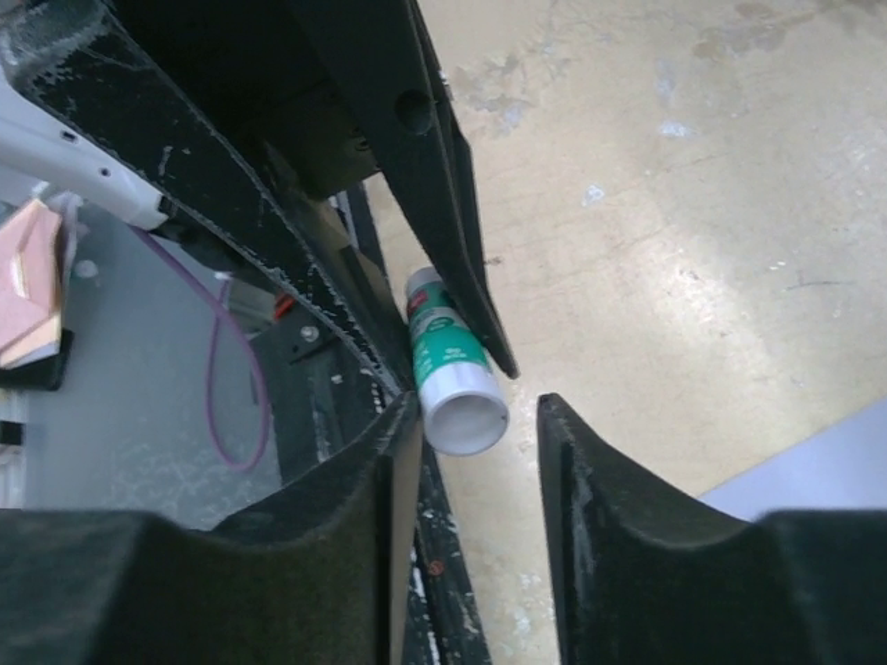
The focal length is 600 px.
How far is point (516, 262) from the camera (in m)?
0.451
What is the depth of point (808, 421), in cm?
33.0
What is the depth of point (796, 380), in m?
0.339
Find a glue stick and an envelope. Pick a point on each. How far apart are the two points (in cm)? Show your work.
Glue stick: pixel (464, 408), depth: about 13.7 cm
Envelope: pixel (20, 263), depth: about 75.3 cm
Difference in the image plane: about 59.7 cm
Depth difference = 75.3 - 13.7 = 61.6 cm
Distance = sqrt(difference in the image plane^2 + depth difference^2) = sqrt(59.7^2 + 61.6^2) = 85.8 cm
